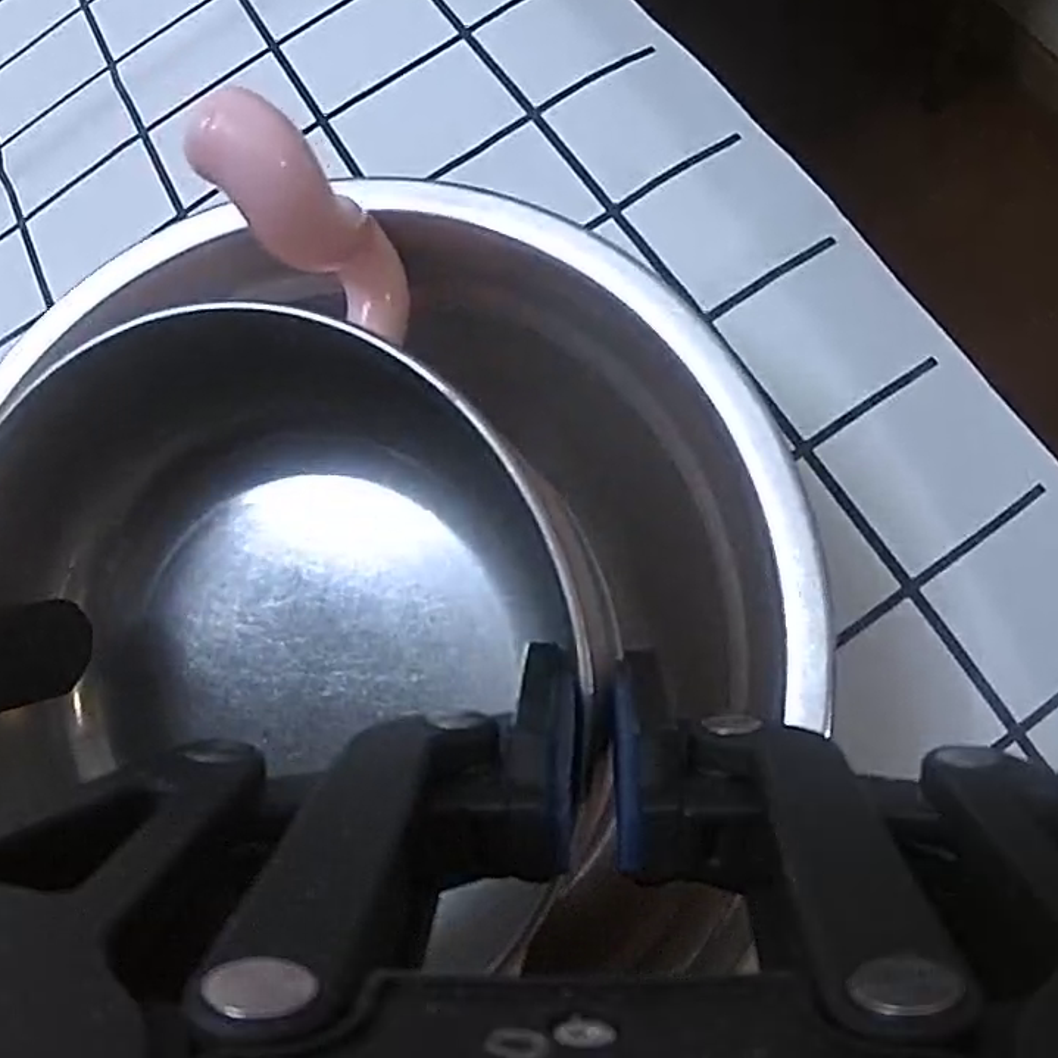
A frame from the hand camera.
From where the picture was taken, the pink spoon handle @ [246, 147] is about 16.9 centimeters away.
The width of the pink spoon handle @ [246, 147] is 1.5 centimeters.
